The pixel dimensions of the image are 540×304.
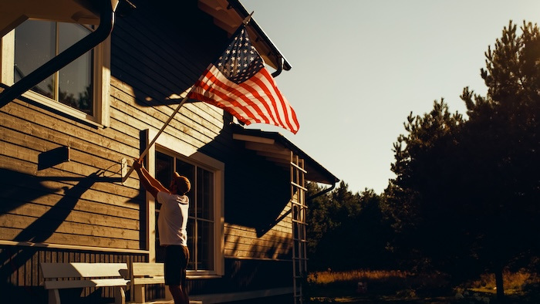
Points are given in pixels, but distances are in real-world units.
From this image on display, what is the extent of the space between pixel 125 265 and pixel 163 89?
3.05m

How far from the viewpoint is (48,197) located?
23.3 feet

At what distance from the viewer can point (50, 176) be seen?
7117mm

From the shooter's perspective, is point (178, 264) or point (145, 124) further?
point (145, 124)

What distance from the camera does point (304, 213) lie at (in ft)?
55.6

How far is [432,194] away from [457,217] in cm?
152

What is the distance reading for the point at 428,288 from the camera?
27984 mm

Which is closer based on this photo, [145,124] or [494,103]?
[145,124]

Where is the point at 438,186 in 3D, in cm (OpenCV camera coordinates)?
(636, 129, 2575)

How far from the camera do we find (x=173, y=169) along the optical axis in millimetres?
10266

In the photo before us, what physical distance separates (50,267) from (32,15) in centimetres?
418

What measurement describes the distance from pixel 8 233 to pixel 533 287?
21.4 meters

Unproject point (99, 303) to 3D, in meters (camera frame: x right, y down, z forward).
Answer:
(-1.95, 1.73, 7.78)

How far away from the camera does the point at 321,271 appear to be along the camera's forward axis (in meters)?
45.7

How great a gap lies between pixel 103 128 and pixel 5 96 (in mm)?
4946

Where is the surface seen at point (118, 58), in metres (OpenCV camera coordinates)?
(-1.95, -1.21, 8.80)

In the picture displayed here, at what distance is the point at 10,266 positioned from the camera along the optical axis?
6.38 m

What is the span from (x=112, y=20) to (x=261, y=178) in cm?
1142

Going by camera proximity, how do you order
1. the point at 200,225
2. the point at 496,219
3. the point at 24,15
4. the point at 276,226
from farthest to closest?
the point at 496,219
the point at 276,226
the point at 200,225
the point at 24,15

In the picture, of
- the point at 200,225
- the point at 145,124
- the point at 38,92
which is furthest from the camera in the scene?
the point at 200,225

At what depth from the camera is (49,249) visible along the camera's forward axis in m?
6.95

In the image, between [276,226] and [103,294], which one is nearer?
[103,294]

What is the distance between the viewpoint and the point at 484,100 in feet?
84.9
